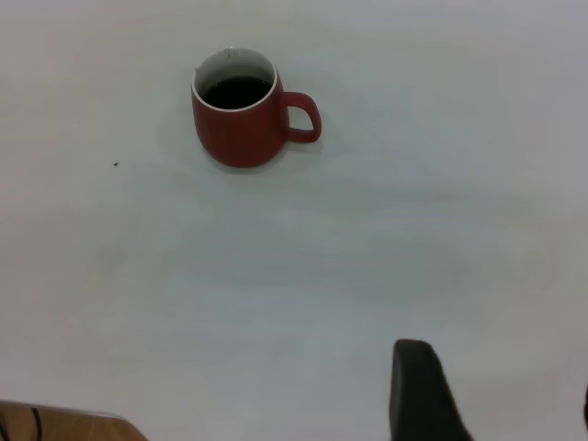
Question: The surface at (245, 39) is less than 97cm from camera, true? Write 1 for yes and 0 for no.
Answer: 1

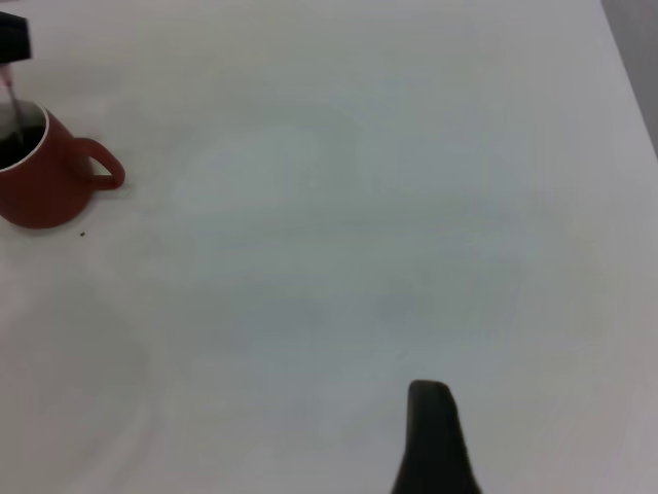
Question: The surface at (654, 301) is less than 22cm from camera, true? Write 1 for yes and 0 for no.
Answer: 0

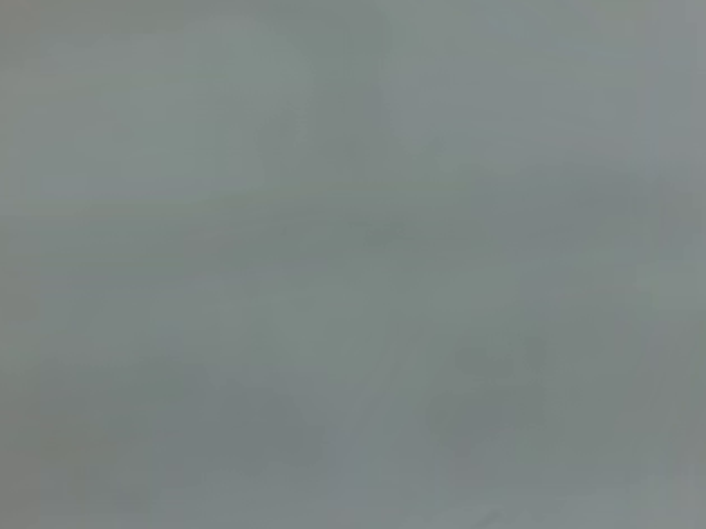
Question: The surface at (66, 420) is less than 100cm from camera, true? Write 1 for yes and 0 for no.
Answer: 1

